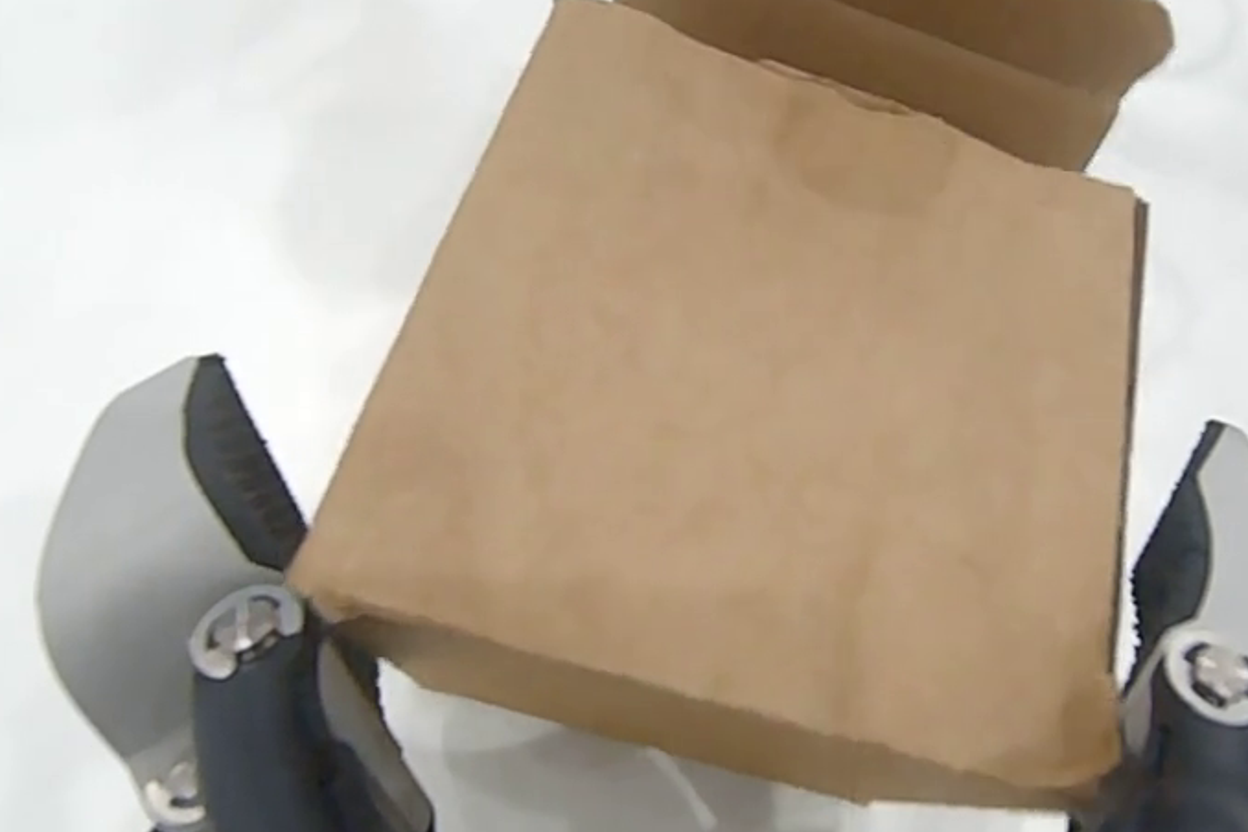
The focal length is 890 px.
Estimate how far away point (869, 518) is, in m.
0.090
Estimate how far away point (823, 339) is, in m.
0.098
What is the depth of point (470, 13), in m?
0.217
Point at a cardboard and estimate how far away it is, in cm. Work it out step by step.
Position in the image: (737, 448)
Edge pixels: (456, 213), (1124, 472)
Apparent size = sqrt((1124 - 456)^2 + (472 - 213)^2) = 716 px
True size: about 8.0 cm
Distance = focal length * true size / apparent size = 890 * 8.0 / 716 = 9.9 cm
